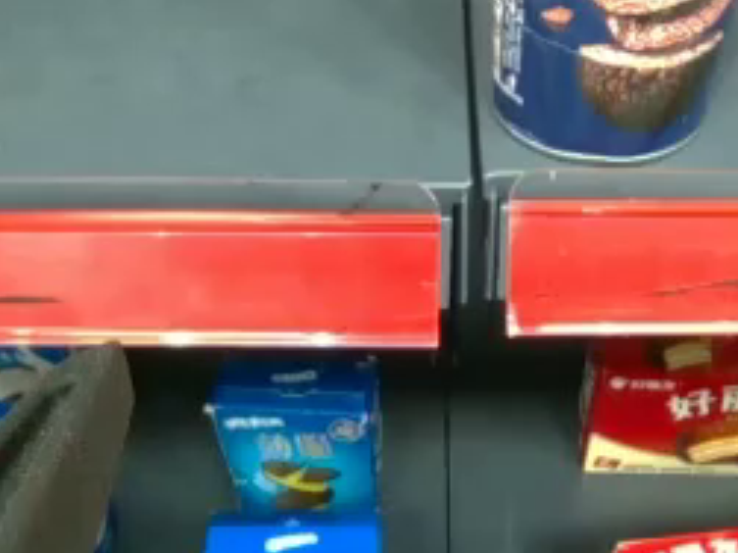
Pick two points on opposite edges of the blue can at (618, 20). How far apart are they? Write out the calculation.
True size ≈ 6.7 cm
Edges: (495, 20), (724, 20)
Apparent size = 724 − 495 = 229 px
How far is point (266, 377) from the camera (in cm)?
70.4
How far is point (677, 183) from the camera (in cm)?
30.4
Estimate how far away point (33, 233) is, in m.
0.304
